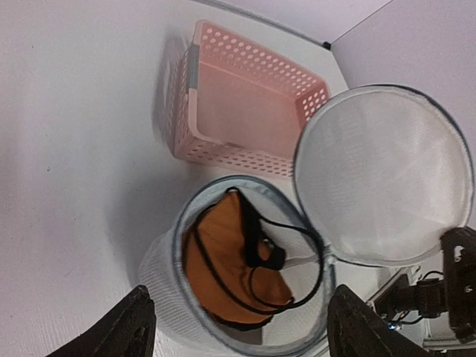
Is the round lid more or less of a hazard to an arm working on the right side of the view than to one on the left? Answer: more
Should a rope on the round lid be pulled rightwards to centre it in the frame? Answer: no
